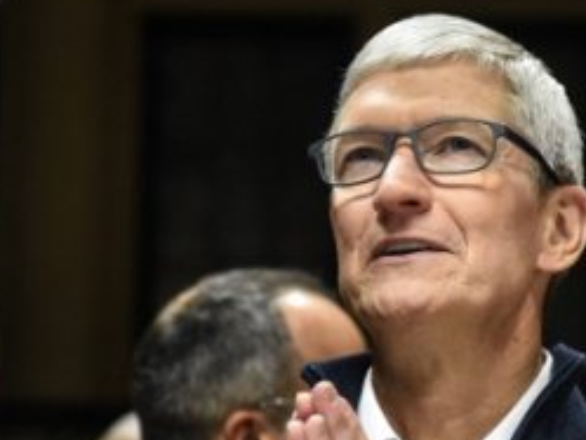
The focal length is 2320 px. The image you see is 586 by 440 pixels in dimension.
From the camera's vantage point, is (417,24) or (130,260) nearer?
(417,24)

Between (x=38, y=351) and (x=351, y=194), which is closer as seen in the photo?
(x=351, y=194)

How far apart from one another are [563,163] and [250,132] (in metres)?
6.33

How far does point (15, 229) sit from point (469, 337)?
620 cm

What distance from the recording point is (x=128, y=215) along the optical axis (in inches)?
334

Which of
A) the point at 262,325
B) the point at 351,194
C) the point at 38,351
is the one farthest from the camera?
the point at 38,351

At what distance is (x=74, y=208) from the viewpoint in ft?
27.3

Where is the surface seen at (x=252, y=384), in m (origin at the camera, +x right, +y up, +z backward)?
(-0.06, -0.24, -3.43)

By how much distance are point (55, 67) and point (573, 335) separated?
2124 millimetres

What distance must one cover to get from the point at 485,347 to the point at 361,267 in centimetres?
15

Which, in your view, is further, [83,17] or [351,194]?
[83,17]

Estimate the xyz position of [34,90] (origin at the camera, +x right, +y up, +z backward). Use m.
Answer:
(-0.93, 0.47, -8.44)

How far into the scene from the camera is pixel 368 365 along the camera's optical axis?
247cm

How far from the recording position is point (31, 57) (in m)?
8.46

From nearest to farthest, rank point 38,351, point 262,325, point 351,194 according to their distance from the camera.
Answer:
point 351,194 < point 262,325 < point 38,351

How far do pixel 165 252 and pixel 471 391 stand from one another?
633 centimetres

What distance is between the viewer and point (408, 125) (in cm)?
237

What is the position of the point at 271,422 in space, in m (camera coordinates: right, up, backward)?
(-0.03, -0.30, -3.43)

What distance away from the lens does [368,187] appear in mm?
2383

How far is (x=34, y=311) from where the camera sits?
8329 millimetres

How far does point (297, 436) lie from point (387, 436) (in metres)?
0.22

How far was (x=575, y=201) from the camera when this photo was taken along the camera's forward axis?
2.45 meters

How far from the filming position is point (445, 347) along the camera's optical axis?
2343 millimetres
